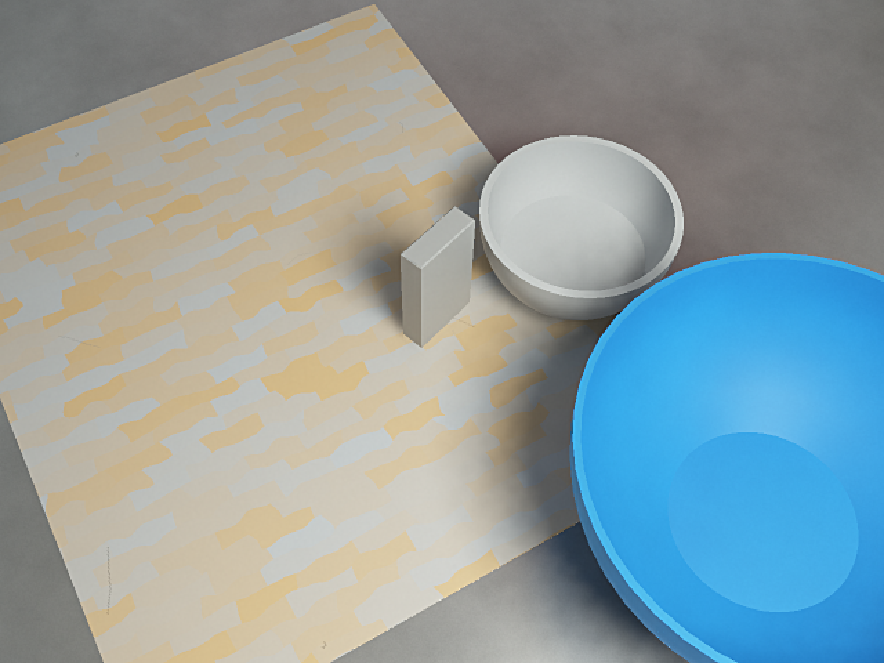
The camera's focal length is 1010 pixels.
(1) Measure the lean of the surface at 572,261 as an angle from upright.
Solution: 90 degrees
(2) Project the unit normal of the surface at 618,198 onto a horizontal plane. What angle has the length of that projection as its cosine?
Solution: 25 degrees
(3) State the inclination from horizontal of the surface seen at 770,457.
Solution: 0 degrees
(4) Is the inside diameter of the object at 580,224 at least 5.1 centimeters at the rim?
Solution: yes
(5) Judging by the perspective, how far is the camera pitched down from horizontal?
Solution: 59 degrees
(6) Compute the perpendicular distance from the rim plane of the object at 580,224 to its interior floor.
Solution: 3.6 centimeters
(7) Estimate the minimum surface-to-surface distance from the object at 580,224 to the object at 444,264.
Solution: 1.2 centimeters
